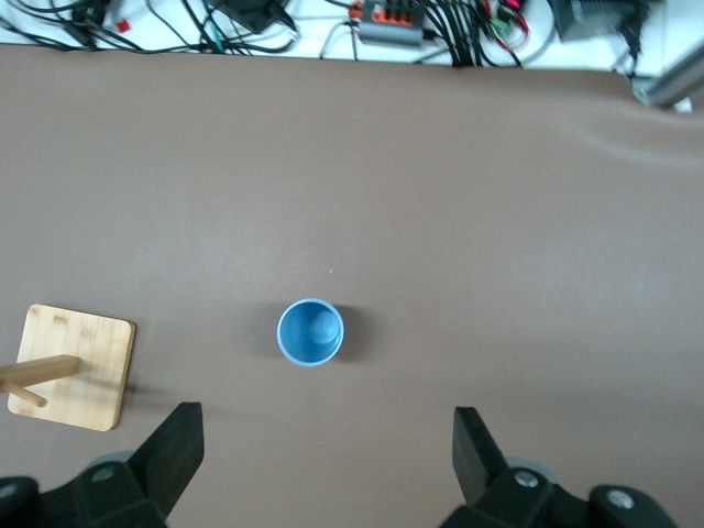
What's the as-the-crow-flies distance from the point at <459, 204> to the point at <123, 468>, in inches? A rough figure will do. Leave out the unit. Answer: 22
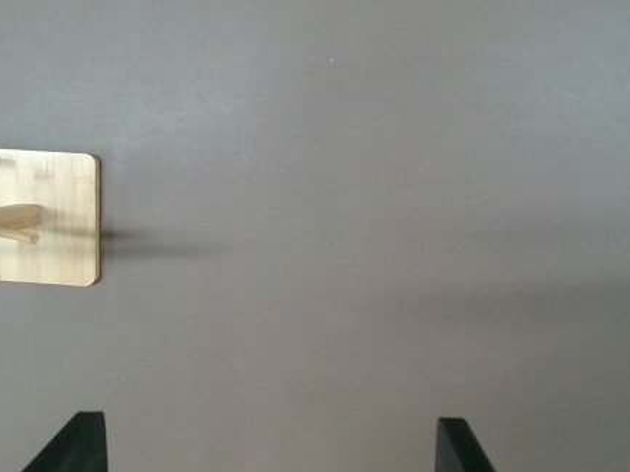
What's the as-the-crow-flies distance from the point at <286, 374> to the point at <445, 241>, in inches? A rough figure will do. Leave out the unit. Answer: 10
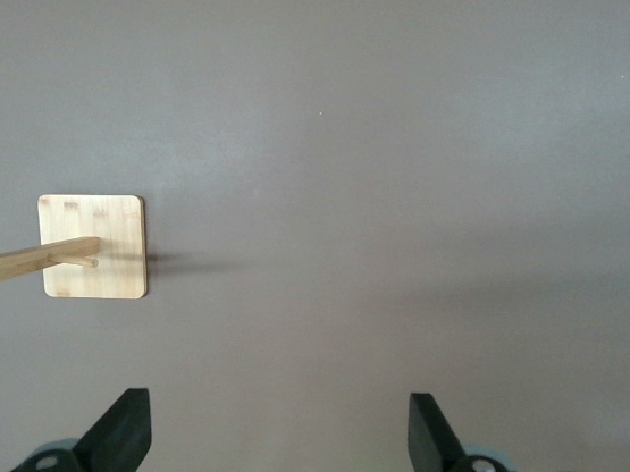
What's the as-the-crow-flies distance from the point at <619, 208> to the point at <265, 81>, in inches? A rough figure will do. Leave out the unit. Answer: 22
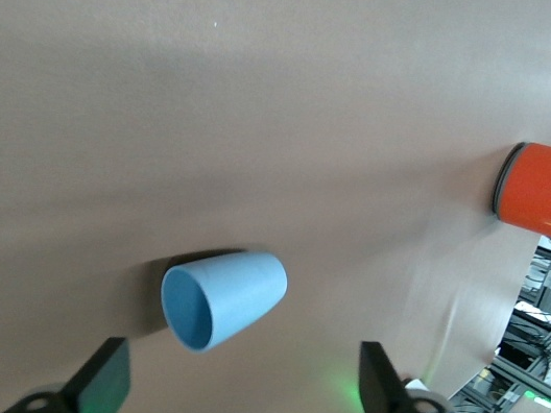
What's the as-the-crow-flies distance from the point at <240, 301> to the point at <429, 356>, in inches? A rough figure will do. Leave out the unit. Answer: 29
